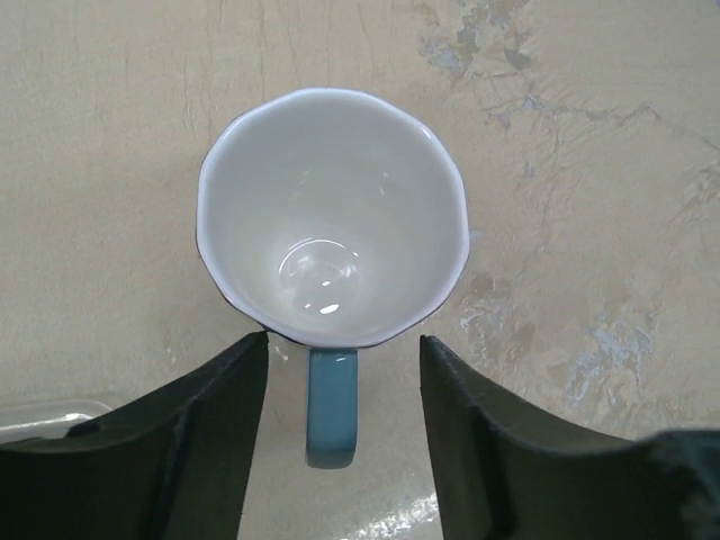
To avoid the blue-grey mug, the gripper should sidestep left.
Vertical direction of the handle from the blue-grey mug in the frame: down
